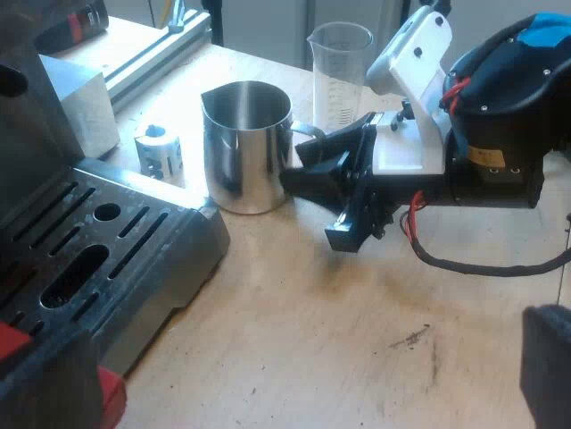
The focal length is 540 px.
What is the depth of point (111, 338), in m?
0.331
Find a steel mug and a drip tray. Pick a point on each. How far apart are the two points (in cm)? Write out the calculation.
Steel mug: pixel (251, 155), depth ~ 42.9 cm
Drip tray: pixel (103, 256), depth ~ 37.3 cm
Offset in the image plane ~ 12.3 cm
Depth offset = 42.9 - 37.3 = 5.6 cm
Straight-line distance = sqrt(offset in the image plane**2 + depth offset**2) = sqrt(12.3**2 + 5.6**2) = 13.5 cm
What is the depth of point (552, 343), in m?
0.103
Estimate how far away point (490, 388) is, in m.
0.369
